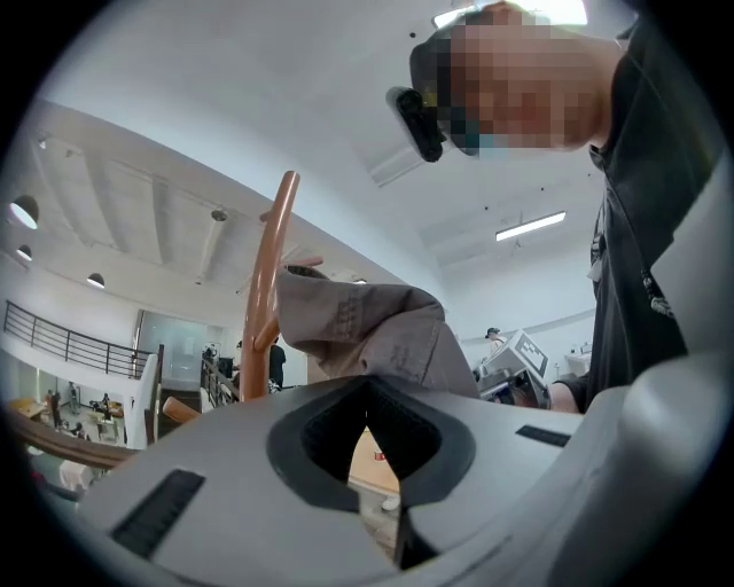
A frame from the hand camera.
does the camera sit more than 8 centimetres from the cap near (367,327)
Return a boolean. Answer: true
Which one is deeper in the image, the surface at (392,274) or the coat rack pole near (266,287)? Answer: the surface at (392,274)
At what distance from the camera does the surface at (372,196) appear? No need to be exact. Spell it out. Answer: one hundred eighty-five centimetres
What's the camera depth reading for the surface at (478,334)? No need to be exact. Spell it out. Answer: three hundred thirteen centimetres
Which is the far one, the surface at (376,185) or the surface at (502,284)? Answer: the surface at (502,284)
The surface at (349,130) and the surface at (525,279): which of them is farther from the lens? Answer: the surface at (525,279)
